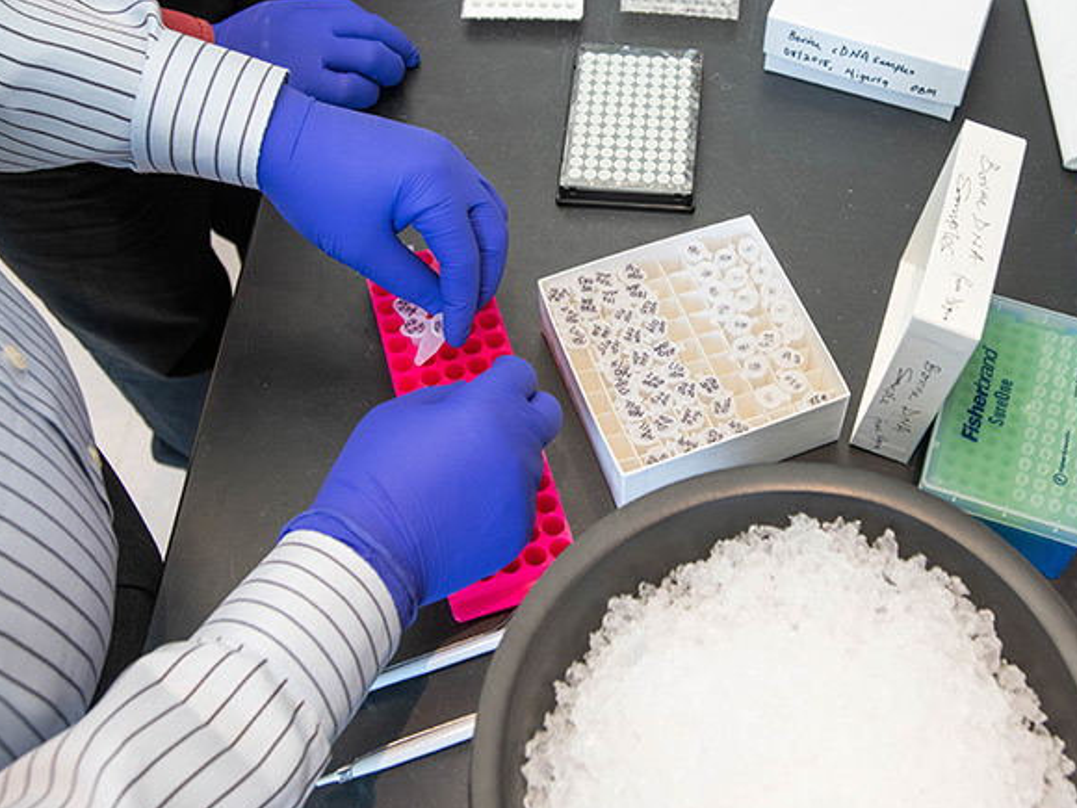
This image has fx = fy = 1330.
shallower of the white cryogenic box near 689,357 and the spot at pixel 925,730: spot at pixel 925,730
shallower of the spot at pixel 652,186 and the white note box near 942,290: white note box near 942,290
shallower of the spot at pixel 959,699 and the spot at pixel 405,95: spot at pixel 959,699
